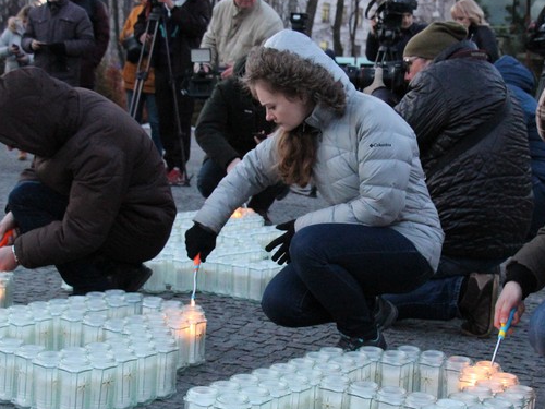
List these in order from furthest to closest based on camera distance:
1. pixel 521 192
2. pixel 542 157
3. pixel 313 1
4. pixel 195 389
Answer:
1. pixel 313 1
2. pixel 542 157
3. pixel 521 192
4. pixel 195 389

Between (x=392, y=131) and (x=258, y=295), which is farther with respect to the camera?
(x=258, y=295)

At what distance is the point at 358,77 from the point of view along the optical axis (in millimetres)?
7308

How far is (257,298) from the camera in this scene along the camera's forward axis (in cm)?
570

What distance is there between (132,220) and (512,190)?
2.01 m

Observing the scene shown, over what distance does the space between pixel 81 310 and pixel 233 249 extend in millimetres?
1860

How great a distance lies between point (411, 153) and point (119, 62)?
30.3 meters

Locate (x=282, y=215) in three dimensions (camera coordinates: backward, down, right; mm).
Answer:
(-8893, 101, 97)

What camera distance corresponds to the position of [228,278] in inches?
228

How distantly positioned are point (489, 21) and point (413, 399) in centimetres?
1144

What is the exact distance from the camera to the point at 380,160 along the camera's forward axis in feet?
13.6

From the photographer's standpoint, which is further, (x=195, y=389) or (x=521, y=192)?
(x=521, y=192)

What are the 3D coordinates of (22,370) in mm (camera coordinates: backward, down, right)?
(-3735, 634, -955)

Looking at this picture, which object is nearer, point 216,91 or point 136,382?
point 136,382

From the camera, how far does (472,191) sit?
498 cm

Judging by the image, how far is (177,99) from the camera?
408 inches

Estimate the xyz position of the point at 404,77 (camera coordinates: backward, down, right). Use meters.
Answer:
(-6.47, -0.85, 0.89)

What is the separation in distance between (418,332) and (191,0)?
246 inches

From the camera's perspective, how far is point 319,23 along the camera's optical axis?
71.7 metres

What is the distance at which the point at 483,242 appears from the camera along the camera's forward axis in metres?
5.08

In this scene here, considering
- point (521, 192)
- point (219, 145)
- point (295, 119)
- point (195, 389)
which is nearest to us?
point (195, 389)

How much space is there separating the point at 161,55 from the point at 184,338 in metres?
6.58

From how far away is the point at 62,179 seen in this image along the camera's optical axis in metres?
5.00
